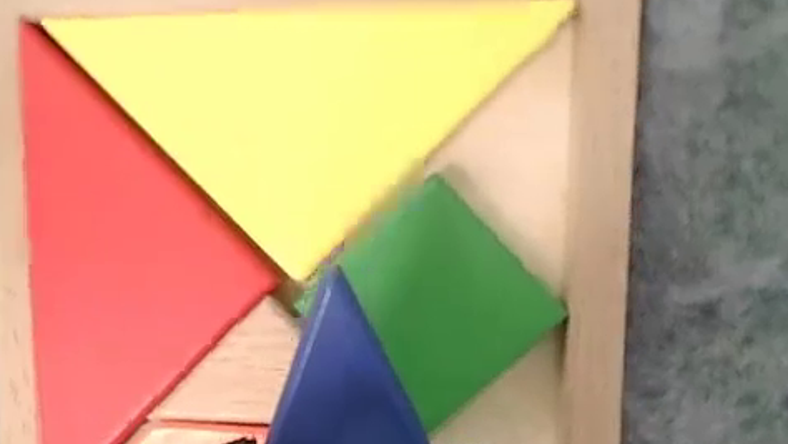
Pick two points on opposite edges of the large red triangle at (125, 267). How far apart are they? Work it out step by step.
True size ≈ 4.7 cm
Edges: (30, 272), (265, 260)
Size in the image = √((265 - 30)² + (272 - 260)²) = 235 px
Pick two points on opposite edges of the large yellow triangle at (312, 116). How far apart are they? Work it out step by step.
True size ≈ 4.5 cm
Edges: (308, 8), (319, 264)
Size in the image = √((319 - 308)² + (264 - 8)²) = 256 px
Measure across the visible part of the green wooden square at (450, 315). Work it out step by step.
True size ≈ 3.5 cm
Edges: (375, 229), (501, 374)
Size in the image = √((501 - 375)² + (374 - 229)²) = 192 px
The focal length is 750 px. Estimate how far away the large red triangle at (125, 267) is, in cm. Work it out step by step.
Distance = focal length × true size / size in the image = 750 × 4.7 / 235 = 15.0 cm
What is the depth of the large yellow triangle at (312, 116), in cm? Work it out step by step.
Distance = focal length × true size / size in the image = 750 × 4.5 / 256 = 13.2 cm
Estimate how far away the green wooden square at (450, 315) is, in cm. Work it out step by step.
Distance = focal length × true size / size in the image = 750 × 3.5 / 192 = 13.7 cm
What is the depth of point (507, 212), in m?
0.138
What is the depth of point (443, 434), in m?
0.146
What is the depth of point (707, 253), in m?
0.136
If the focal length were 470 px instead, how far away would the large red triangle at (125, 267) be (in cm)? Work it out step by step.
Distance = focal length × true size / size in the image = 470 × 4.7 / 235 = 9.4 cm
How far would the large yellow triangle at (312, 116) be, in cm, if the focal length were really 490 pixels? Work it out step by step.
Distance = focal length × true size / size in the image = 490 × 4.5 / 256 = 8.6 cm
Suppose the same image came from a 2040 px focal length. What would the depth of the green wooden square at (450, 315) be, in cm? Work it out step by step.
Distance = focal length × true size / size in the image = 2040 × 3.5 / 192 = 37.2 cm
